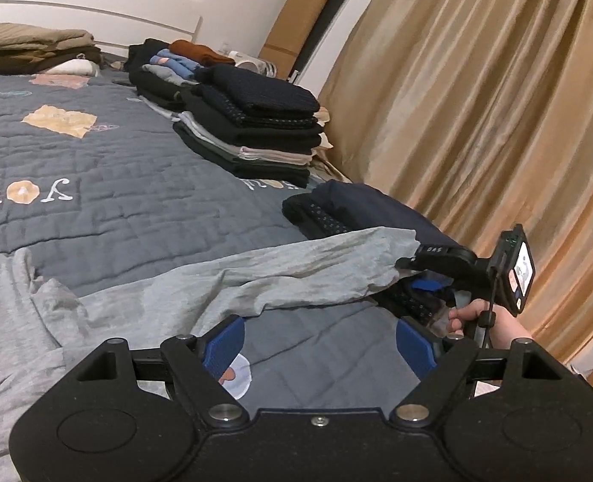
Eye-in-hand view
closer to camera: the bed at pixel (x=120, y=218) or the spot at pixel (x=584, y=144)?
bed at pixel (x=120, y=218)

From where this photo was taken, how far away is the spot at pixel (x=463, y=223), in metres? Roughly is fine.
1.25

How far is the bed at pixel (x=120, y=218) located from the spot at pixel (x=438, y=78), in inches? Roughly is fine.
56

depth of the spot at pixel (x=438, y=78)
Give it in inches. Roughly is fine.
49

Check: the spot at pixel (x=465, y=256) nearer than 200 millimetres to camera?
No

